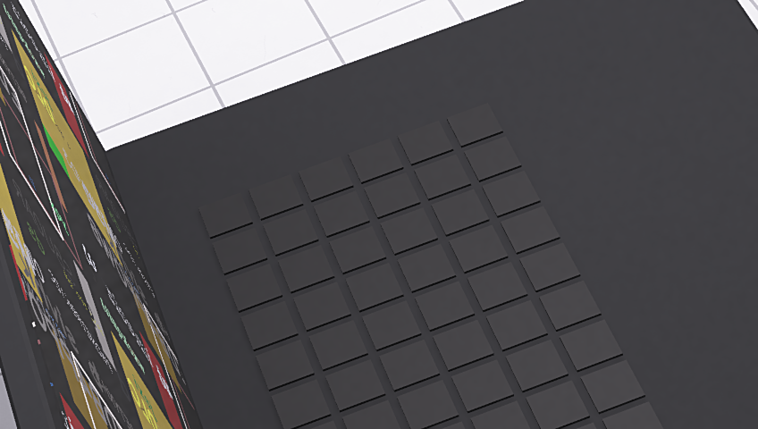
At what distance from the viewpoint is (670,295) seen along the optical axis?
0.790 meters

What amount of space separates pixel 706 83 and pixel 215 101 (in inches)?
7.40

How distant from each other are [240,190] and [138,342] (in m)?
0.152

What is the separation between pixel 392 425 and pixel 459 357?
0.034m

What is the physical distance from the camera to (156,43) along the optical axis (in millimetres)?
940

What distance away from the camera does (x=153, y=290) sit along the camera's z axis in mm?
831

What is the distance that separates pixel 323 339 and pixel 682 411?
125 millimetres

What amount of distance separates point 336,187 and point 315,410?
0.100 meters

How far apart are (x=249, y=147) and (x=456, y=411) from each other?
0.153 meters

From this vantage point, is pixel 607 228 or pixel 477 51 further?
pixel 477 51

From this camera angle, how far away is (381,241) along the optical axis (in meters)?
0.830

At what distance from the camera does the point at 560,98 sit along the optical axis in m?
0.862

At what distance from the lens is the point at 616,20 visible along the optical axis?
88.4 cm

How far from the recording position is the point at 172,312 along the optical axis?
82.5cm

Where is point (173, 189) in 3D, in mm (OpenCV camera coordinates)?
(-74, -9, 865)

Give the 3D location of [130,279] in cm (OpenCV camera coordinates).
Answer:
(-8.0, 2.1, 77.4)

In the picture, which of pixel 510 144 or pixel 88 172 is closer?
pixel 88 172

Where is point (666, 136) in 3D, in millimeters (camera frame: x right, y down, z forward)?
(101, -27, 839)

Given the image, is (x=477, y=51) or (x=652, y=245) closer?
(x=652, y=245)

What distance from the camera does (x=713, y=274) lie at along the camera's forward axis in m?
0.793

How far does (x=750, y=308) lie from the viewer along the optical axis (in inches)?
30.71
